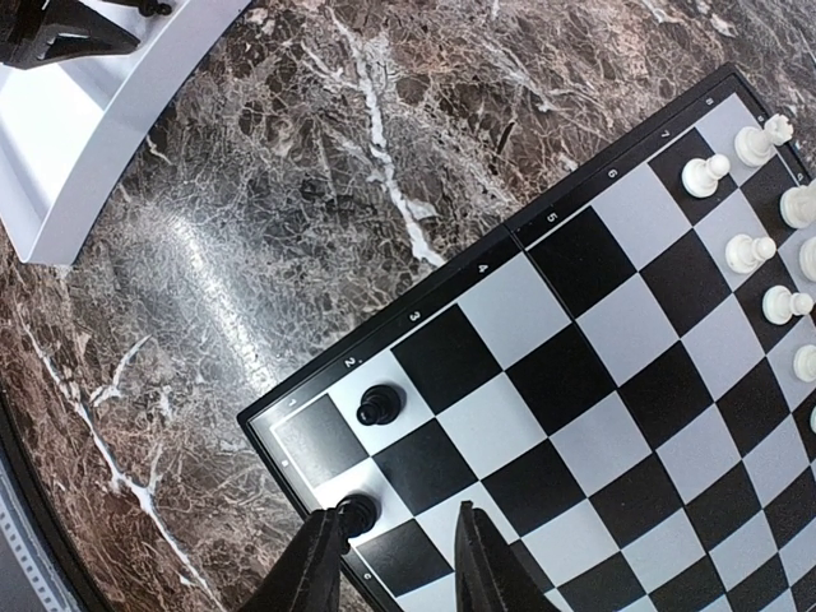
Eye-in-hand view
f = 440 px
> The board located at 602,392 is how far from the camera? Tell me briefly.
Around 0.151 metres.
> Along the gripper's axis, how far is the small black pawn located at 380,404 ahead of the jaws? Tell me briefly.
Still 0.065 metres.
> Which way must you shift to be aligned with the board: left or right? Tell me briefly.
For the board, it's right.
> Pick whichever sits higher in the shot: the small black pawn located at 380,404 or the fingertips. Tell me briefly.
In the shot, the small black pawn located at 380,404 appears higher than the fingertips.
